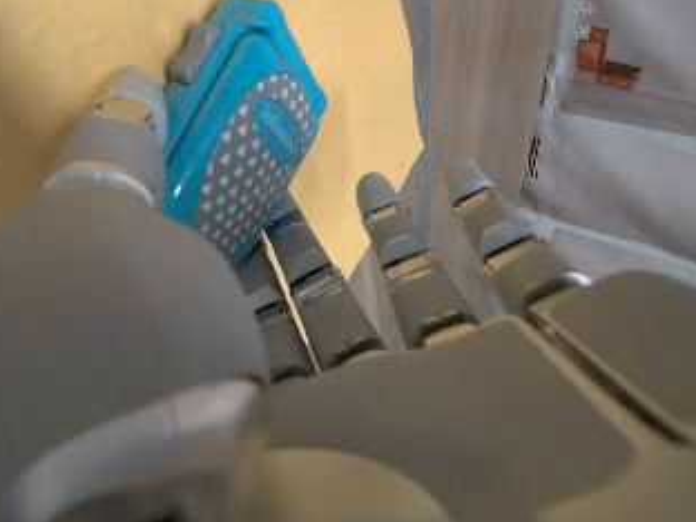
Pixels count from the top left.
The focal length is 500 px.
Please tell me the depth of the surface at x=545, y=47 as seen from the camera. I need it in mm.
521
Tell me whether the surface at x=97, y=54 is closer to the camera than the surface at x=681, y=54.
yes
Depth reading at the surface at x=645, y=36, in mm?
499
How far do you reckon the surface at x=411, y=39 is from the surface at x=97, y=54, in mm?
196
How far from the camera would you say the surface at x=614, y=12 is, in mm?
493
Can you see whether the surface at x=692, y=273 or the surface at x=411, y=39 is farther from the camera?
surface at x=692, y=273
